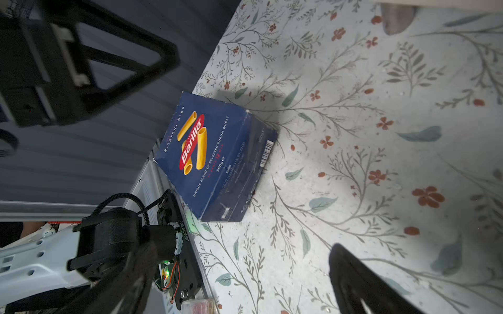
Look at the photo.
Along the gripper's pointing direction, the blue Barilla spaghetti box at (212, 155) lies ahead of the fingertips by 14.4 cm.
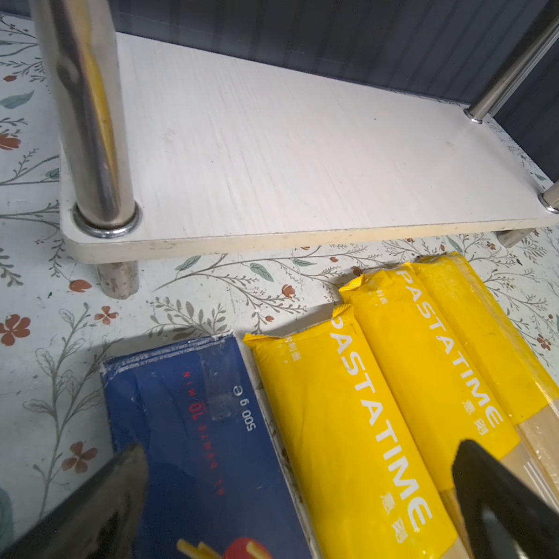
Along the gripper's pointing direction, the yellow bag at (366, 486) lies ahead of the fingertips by 4.7 cm.
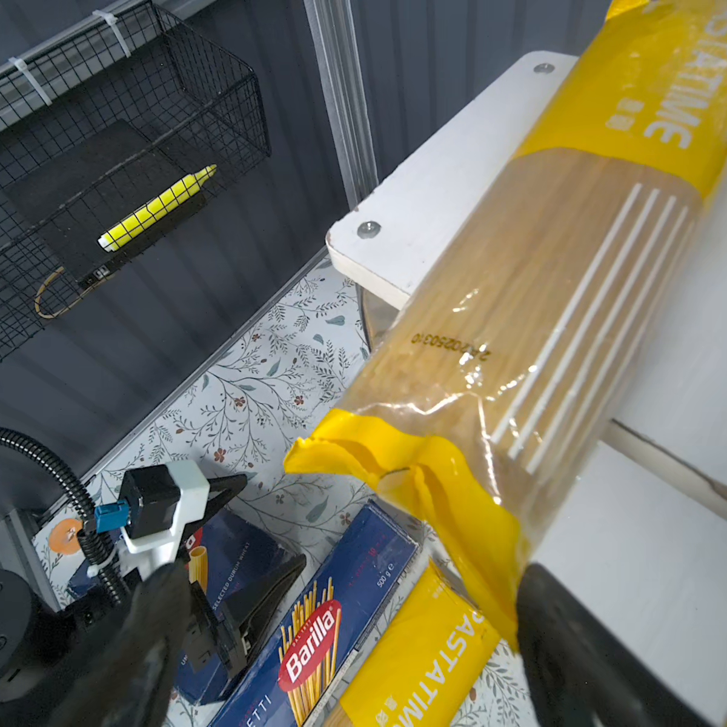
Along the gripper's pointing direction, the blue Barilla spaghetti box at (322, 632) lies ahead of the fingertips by 17.4 cm.
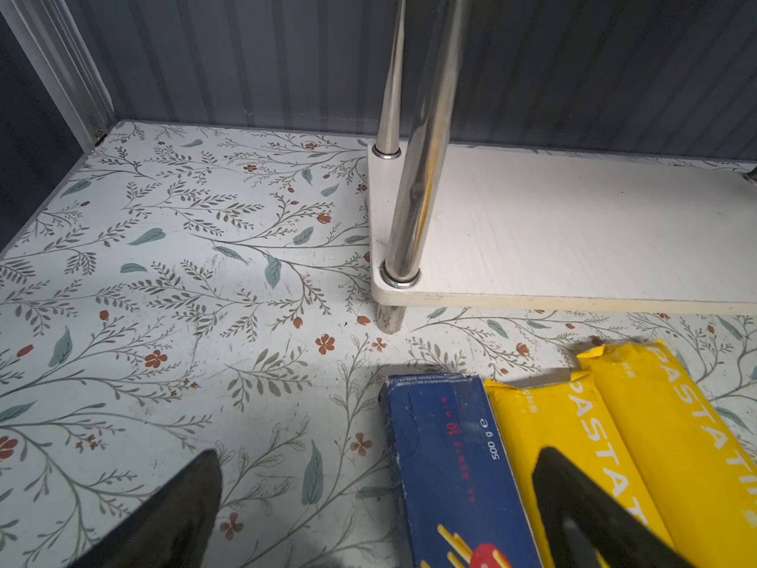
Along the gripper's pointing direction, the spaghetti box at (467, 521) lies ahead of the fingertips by 3.7 cm.
